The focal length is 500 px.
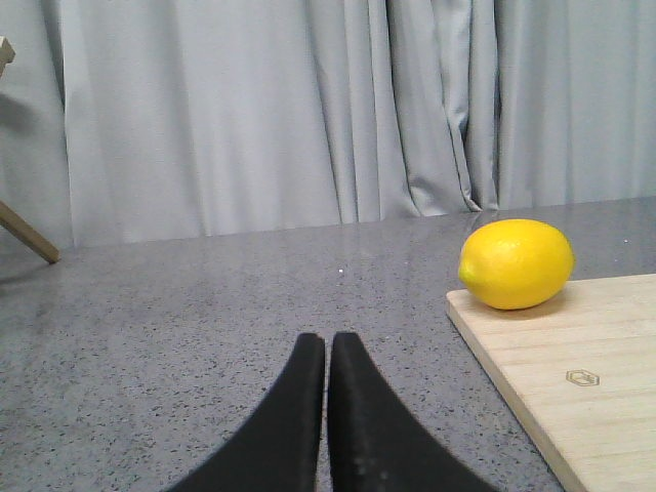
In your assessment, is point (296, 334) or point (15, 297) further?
point (15, 297)

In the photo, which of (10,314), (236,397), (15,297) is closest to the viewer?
(236,397)

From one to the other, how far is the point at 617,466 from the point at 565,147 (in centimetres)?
62.0

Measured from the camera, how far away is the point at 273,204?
723 millimetres

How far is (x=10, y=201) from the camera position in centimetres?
68.8

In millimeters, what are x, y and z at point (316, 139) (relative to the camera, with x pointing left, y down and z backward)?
(17, -119, -705)

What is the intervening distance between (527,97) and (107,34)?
0.56 metres

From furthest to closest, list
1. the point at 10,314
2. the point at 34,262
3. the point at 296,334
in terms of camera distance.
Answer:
the point at 34,262 > the point at 10,314 > the point at 296,334

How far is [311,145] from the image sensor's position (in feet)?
2.31

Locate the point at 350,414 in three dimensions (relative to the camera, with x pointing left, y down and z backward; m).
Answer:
(-0.003, 0.031, -0.082)

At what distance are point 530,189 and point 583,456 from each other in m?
0.58

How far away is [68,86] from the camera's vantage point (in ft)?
2.16

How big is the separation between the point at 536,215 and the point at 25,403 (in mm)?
623

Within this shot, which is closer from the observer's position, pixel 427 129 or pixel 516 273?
pixel 516 273

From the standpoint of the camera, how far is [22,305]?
1.690 feet

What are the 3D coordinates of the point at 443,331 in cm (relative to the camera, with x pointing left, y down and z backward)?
(-8.8, 8.1, -38.8)

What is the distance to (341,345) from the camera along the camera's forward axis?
0.10 m

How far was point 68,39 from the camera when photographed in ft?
2.11

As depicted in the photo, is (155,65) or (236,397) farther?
(155,65)

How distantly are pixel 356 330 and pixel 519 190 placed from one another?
0.45 m

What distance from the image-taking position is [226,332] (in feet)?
1.36

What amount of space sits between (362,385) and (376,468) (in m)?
0.02

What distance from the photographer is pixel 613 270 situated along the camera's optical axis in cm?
48.5
